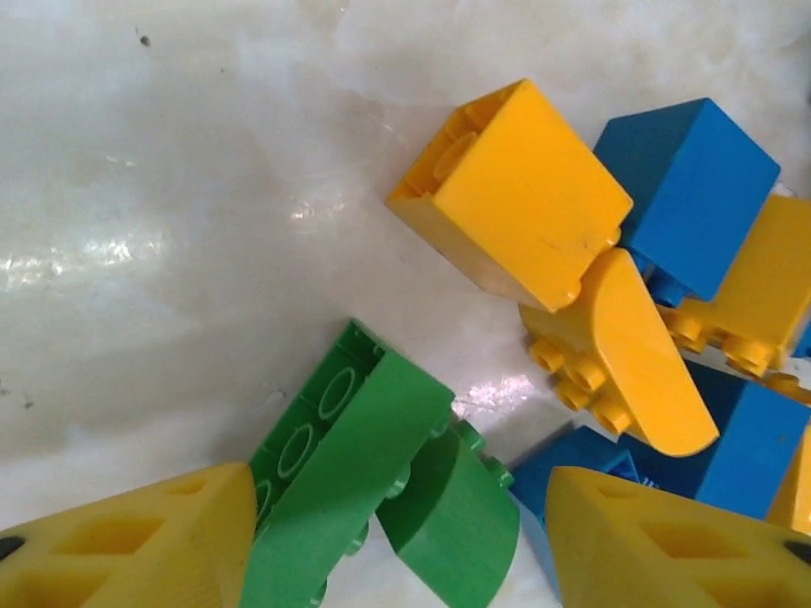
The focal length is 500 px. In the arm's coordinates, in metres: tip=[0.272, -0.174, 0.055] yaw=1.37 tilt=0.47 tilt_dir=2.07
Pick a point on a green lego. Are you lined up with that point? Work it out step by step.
Green lego: at (336, 456)
Where the gripper would land: (384, 467)
Error right in the picture ≈ -0.010 m
Error up in the picture ≈ 0.004 m
Picture right, in the arm's axes = (cos(yaw), sin(yaw)) = (cos(1.37), sin(1.37)) = (0.199, 0.980)
Picture up, in the arm's axes = (-sin(yaw), cos(yaw)) = (-0.980, 0.199)
Move = error right × picture right + error up × picture up = -0.010 × (0.199, 0.980) + 0.004 × (-0.980, 0.199) = (-0.006, -0.009) m
Goal = tip + move = (0.272, -0.174) + (-0.006, -0.009) = (0.266, -0.183) m
Length of the move = √((-0.006)² + (-0.009)²) = 0.011 m
Lined up (within 0.02 m)? 0.011 < 0.02, so yes
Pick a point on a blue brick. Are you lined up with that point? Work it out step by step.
Blue brick: at (697, 177)
Where the gripper would land: (384, 467)
Error right in the picture ≈ 0.076 m
Error up in the picture ≈ 0.060 m
Picture right, in the arm's axes = (cos(yaw), sin(yaw)) = (cos(1.37), sin(1.37)) = (0.199, 0.980)
Picture up, in the arm's axes = (-sin(yaw), cos(yaw)) = (-0.980, 0.199)
Move = error right × picture right + error up × picture up = 0.076 × (0.199, 0.980) + 0.060 × (-0.980, 0.199) = (-0.044, 0.086) m
Goal = tip + move = (0.272, -0.174) + (-0.044, 0.086) = (0.228, -0.088) m
Length of the move = √((-0.044)² + 0.086²) = 0.097 m
Lined up (within 0.02 m)? 0.097 ≥ 0.02, so no
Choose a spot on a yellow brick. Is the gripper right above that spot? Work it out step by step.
Yellow brick: at (513, 199)
Where the gripper would land: (384, 467)
Error right in the picture ≈ 0.028 m
Error up in the picture ≈ 0.055 m
Picture right, in the arm's axes = (cos(yaw), sin(yaw)) = (cos(1.37), sin(1.37)) = (0.199, 0.980)
Picture up, in the arm's axes = (-sin(yaw), cos(yaw)) = (-0.980, 0.199)
Move = error right × picture right + error up × picture up = 0.028 × (0.199, 0.980) + 0.055 × (-0.980, 0.199) = (-0.048, 0.038) m
Goal = tip + move = (0.272, -0.174) + (-0.048, 0.038) = (0.224, -0.136) m
Length of the move = √((-0.048)² + 0.038²) = 0.061 m
Lined up (within 0.02 m)? 0.061 ≥ 0.02, so no
